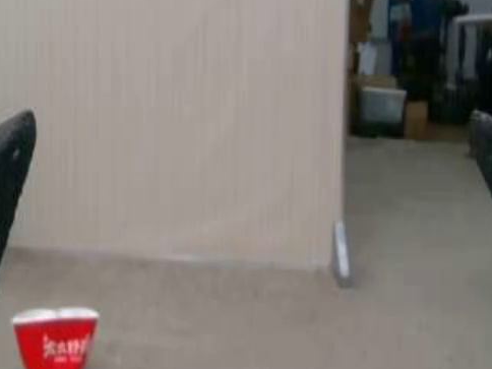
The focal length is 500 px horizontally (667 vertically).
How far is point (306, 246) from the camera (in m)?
1.543
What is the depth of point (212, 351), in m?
1.034
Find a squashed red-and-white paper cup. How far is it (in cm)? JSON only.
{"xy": [54, 340], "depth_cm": 89.5}
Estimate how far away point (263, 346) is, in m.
1.056
